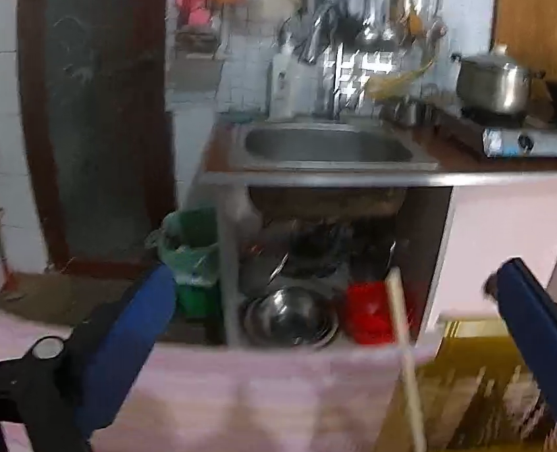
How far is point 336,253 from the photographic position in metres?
1.38

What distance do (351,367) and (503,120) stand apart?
3.304ft

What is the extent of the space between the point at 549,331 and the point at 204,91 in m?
1.41

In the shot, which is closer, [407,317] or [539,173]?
[539,173]

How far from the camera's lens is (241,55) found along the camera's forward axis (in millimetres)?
1300

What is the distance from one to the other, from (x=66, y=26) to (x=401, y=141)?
1256 millimetres

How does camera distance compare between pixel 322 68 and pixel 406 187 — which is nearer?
pixel 406 187

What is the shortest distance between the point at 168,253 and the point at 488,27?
4.670 ft

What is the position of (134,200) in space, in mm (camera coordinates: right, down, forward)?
(-581, -86, 1573)

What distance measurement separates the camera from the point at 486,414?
0.857ft

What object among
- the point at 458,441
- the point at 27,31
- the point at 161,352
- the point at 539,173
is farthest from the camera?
the point at 27,31

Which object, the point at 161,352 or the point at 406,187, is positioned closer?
the point at 161,352

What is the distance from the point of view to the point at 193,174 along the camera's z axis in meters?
1.50

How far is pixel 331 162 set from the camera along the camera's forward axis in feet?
3.14

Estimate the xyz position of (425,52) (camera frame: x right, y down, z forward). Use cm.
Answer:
(52.4, -61.6, 129.5)

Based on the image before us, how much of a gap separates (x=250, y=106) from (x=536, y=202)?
1.01 metres

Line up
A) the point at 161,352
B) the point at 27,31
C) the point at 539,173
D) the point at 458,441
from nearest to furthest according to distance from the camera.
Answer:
the point at 458,441 < the point at 161,352 < the point at 539,173 < the point at 27,31

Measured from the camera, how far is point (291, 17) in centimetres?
119.9

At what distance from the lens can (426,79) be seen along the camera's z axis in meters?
1.35

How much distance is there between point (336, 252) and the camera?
4.515ft

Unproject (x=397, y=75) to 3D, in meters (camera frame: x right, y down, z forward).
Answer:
(0.418, -0.529, 1.325)

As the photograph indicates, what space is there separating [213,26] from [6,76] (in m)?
0.89

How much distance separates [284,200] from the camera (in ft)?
3.35
